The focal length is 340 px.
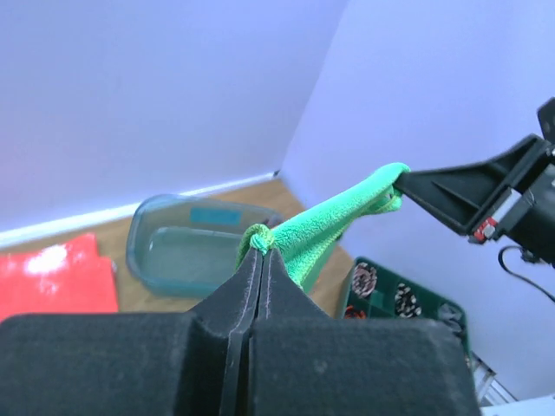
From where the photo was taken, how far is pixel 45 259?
63.7cm

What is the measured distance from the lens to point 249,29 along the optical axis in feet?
2.355

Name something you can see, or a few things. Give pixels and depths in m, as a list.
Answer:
- translucent teal bin (186, 247): 0.812 m

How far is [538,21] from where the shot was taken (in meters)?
0.597

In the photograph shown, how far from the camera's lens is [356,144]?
926 millimetres

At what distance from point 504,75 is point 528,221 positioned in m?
0.512

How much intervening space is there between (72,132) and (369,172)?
69.7 cm

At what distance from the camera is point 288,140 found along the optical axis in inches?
42.57

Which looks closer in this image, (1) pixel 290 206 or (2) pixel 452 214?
(2) pixel 452 214

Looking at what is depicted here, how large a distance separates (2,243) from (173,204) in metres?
0.340

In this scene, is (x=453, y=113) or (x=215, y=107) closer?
(x=453, y=113)

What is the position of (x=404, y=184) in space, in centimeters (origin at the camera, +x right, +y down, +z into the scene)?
(12.2, -2.7, 33.1)

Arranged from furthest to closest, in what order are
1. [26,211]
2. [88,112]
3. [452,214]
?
1. [26,211]
2. [88,112]
3. [452,214]

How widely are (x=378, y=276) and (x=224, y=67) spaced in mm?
619

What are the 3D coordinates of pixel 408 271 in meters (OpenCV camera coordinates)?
(0.347, 0.161, 0.915)

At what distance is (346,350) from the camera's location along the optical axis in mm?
31

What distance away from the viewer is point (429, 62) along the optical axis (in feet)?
2.434

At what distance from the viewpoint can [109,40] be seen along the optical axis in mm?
565
